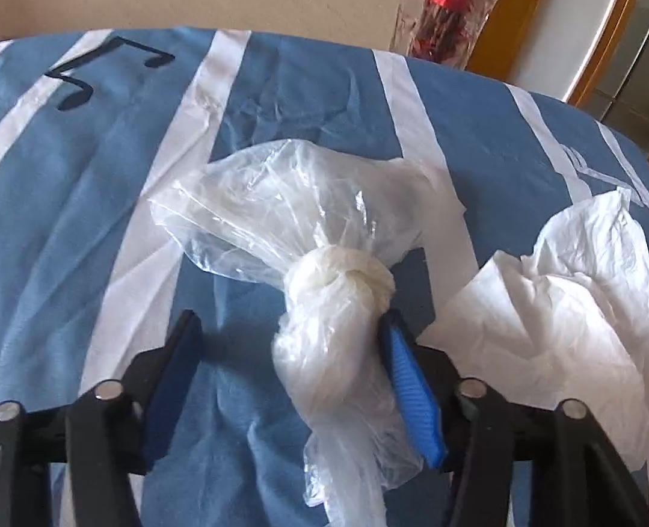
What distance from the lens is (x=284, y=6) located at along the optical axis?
1.785 ft

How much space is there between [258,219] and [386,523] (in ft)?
0.388

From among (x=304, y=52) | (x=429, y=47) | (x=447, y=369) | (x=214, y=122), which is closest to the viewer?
(x=447, y=369)

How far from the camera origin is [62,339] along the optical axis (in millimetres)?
109

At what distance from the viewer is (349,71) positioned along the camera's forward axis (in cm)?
24.2

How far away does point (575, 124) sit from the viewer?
286 millimetres

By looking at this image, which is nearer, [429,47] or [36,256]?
[36,256]

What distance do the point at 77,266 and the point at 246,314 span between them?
0.073 m

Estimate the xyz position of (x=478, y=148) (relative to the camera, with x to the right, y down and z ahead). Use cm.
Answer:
(10.2, -7.2, 21.8)

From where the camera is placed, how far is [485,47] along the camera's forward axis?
0.589 meters

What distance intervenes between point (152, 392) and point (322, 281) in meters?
0.061

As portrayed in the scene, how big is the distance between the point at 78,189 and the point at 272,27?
592 millimetres

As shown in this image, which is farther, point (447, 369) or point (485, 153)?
point (485, 153)

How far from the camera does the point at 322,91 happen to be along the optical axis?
0.220 m

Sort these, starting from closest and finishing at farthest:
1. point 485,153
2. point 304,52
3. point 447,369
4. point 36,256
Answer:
point 447,369 → point 36,256 → point 485,153 → point 304,52

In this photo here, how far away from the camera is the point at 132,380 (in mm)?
77

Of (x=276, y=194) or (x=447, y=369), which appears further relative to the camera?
(x=276, y=194)

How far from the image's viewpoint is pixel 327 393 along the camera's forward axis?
4.00 inches

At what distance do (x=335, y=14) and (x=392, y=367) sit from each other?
0.661 metres

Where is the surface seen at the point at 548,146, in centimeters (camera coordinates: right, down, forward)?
(18.0, -8.7, 24.4)

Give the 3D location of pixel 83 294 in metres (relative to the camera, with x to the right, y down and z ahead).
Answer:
(-0.092, 0.014, 0.120)

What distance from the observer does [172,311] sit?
0.411ft

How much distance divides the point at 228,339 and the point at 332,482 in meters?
0.060
